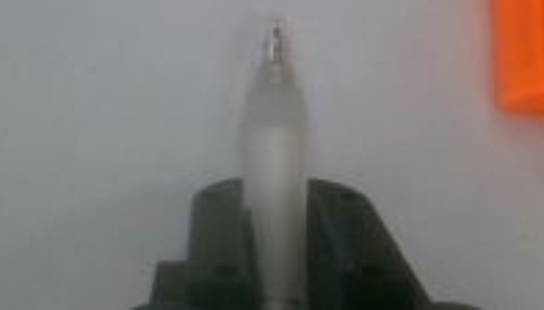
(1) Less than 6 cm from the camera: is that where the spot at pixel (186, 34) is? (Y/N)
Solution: N
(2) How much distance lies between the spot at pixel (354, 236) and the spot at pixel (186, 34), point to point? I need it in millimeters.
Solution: 61 mm
